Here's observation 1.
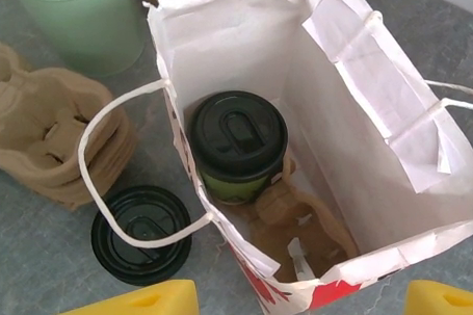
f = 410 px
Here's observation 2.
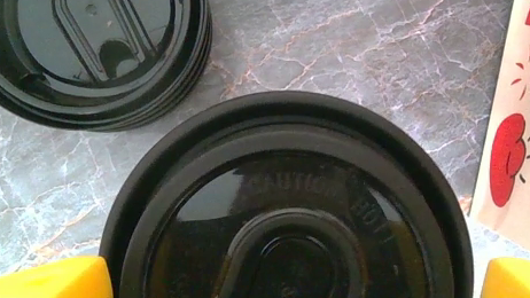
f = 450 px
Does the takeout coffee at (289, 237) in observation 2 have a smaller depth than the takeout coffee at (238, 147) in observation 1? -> yes
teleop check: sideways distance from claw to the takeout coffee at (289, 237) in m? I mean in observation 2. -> left 0.001 meters
